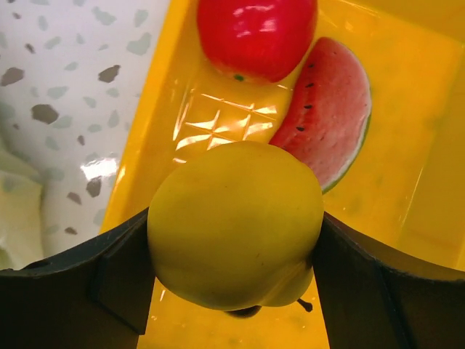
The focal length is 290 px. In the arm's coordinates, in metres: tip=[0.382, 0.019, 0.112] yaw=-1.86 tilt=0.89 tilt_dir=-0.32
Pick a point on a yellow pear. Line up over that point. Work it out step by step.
Yellow pear: pixel (236, 225)
Where the gripper would land: (235, 213)
Gap right in the image ≈ -0.002 m
Gap up in the image ≈ 0.002 m
Image right, in the arm's axes = (cos(yaw), sin(yaw)) = (cos(-1.86), sin(-1.86)) = (-0.285, -0.958)
Image up, in the arm's axes = (-sin(yaw), cos(yaw)) = (0.958, -0.285)
Move = gap right · image right + gap up · image up = -0.002 · (-0.285, -0.958) + 0.002 · (0.958, -0.285) = (0.002, 0.001) m
New position = tip + move = (0.382, 0.019) + (0.002, 0.001) = (0.384, 0.020) m
Length of the move = √(0.002² + 0.001²) = 0.002 m
Lined up to begin with (within 0.02 m)? 0.002 < 0.02, so yes
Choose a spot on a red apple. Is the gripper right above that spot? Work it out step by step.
Red apple: pixel (254, 33)
Where the gripper would land: (235, 213)
Gap right in the image ≈ 0.011 m
Gap up in the image ≈ 0.106 m
Image right, in the arm's axes = (cos(yaw), sin(yaw)) = (cos(-1.86), sin(-1.86)) = (-0.285, -0.958)
Image up, in the arm's axes = (-sin(yaw), cos(yaw)) = (0.958, -0.285)
Move = gap right · image right + gap up · image up = 0.011 · (-0.285, -0.958) + 0.106 · (0.958, -0.285) = (0.098, -0.041) m
New position = tip + move = (0.382, 0.019) + (0.098, -0.041) = (0.480, -0.022) m
Length of the move = √(0.098² + (-0.041)²) = 0.106 m
Lined up (within 0.02 m)? 0.106 ≥ 0.02, so no
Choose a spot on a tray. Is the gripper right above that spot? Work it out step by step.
Tray: pixel (407, 182)
Where the gripper would land: (235, 213)
Gap right in the image ≈ 0.156 m
Gap up in the image ≈ 0.017 m
Image right, in the arm's axes = (cos(yaw), sin(yaw)) = (cos(-1.86), sin(-1.86)) = (-0.285, -0.958)
Image up, in the arm's axes = (-sin(yaw), cos(yaw)) = (0.958, -0.285)
Move = gap right · image right + gap up · image up = 0.156 · (-0.285, -0.958) + 0.017 · (0.958, -0.285) = (-0.028, -0.154) m
New position = tip + move = (0.382, 0.019) + (-0.028, -0.154) = (0.354, -0.135) m
Length of the move = √((-0.028)² + (-0.154)²) = 0.157 m
Lined up (within 0.02 m)? 0.157 ≥ 0.02, so no
